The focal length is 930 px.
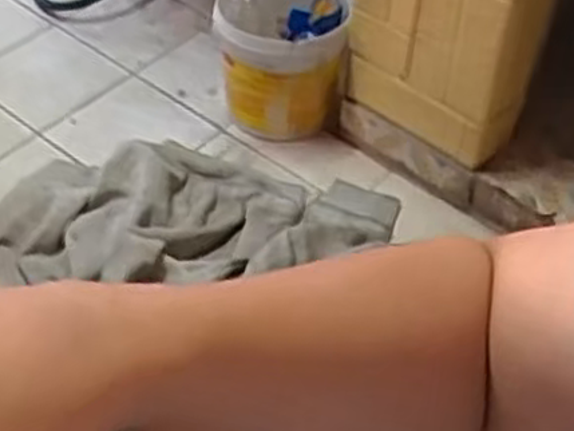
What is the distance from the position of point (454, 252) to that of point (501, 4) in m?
0.737

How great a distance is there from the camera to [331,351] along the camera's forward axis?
1.028ft

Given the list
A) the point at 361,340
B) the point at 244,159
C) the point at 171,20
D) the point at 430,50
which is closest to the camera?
the point at 361,340

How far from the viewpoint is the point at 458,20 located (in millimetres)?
1107

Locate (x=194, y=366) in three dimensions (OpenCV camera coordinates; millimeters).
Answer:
(-26, 42, 265)

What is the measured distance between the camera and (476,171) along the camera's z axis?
123.1cm

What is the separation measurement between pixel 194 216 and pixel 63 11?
1.552ft

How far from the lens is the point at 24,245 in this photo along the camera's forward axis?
1183 mm

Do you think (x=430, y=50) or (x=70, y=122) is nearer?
(x=430, y=50)

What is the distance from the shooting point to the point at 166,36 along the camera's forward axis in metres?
1.479

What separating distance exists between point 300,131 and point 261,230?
0.245m

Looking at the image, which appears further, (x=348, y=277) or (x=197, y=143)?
(x=197, y=143)

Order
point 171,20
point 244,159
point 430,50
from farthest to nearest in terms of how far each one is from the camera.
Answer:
point 171,20 > point 244,159 > point 430,50

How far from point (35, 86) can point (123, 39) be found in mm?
174

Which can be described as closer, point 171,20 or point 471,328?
point 471,328

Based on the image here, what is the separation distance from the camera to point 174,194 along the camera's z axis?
49.33 inches

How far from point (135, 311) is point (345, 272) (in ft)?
0.359

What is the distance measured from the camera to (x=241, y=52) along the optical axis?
123.6 cm

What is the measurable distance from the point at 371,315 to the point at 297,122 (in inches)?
41.10

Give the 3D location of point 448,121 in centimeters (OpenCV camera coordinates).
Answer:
(20.9, -12.3, 121.1)

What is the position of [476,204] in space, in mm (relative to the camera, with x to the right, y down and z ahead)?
(253, -16, 1257)

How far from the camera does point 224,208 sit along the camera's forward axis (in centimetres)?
123.4

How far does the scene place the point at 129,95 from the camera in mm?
1397
